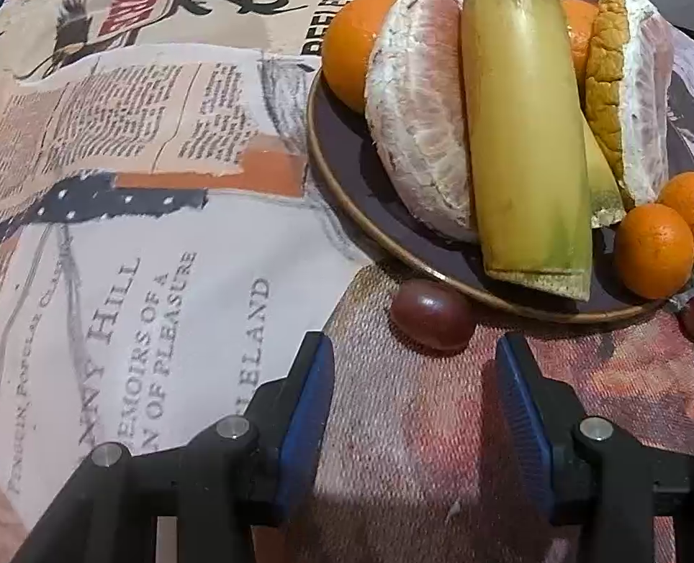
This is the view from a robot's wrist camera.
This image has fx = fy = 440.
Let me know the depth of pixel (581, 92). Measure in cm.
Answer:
about 15.7 cm
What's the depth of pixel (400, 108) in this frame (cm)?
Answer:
about 13.1 cm
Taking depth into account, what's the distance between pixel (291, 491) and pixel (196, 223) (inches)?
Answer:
about 4.0 in
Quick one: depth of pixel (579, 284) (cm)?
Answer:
about 11.6 cm
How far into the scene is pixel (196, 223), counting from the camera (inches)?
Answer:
about 5.8 in
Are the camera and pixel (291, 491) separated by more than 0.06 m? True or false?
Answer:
true
